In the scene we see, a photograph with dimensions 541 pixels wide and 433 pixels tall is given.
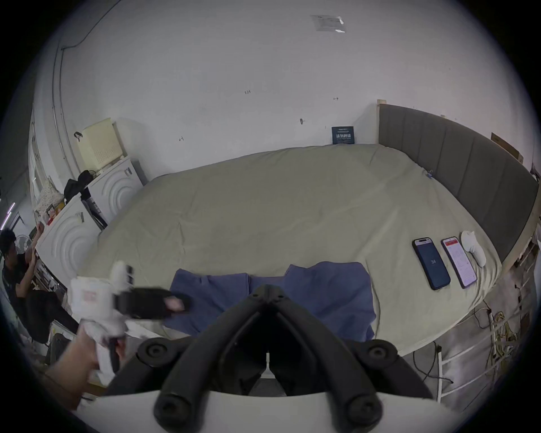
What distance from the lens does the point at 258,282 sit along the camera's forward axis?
1.059 feet

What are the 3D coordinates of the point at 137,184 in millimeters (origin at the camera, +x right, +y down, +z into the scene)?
(-1299, -315, 1198)

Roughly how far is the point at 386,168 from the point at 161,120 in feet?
5.353

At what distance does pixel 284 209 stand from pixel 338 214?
6.68 inches

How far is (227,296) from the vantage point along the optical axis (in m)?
0.297

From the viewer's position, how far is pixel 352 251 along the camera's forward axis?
1.139ft

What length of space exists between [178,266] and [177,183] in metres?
0.764

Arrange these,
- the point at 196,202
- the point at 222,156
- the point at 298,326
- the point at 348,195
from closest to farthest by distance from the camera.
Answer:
the point at 298,326 → the point at 348,195 → the point at 196,202 → the point at 222,156

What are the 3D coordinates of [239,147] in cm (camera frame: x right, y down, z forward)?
(-24.4, -53.7, 115.3)

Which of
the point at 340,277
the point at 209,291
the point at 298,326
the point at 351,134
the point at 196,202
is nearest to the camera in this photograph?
the point at 298,326

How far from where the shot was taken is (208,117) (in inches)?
39.62

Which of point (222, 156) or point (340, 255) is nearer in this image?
point (340, 255)

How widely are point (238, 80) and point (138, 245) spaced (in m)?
1.156

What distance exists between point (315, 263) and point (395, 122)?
0.988 m

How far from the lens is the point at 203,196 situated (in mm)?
708

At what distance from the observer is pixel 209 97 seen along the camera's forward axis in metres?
0.906

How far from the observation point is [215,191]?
72.3 centimetres

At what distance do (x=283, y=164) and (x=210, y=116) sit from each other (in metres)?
0.724

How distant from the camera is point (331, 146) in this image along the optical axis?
0.983 metres

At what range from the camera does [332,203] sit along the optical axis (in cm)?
49.1

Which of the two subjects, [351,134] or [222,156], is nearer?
[351,134]

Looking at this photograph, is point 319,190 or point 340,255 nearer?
point 340,255

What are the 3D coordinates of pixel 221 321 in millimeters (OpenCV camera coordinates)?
(-23, 50, 64)
